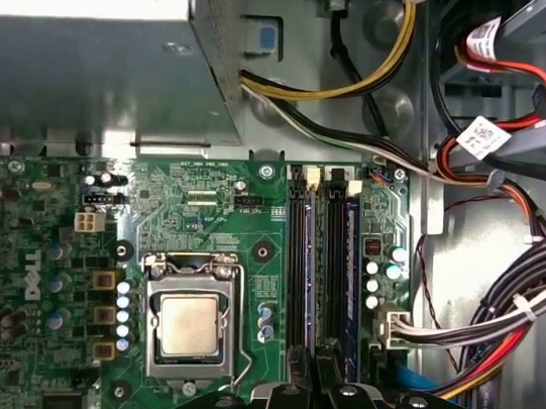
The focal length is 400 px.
(1) Depth reading at the motherboard located at [199, 210]? No need to be exact.
Solution: 0.22 metres
(2) The spot at pixel [420, 250] — depth? No need to be exact.
Solution: 0.23 metres
(3) Compute the depth of the spot at pixel [368, 157] in camera coordinates. No need to be exact.
Solution: 0.22 metres
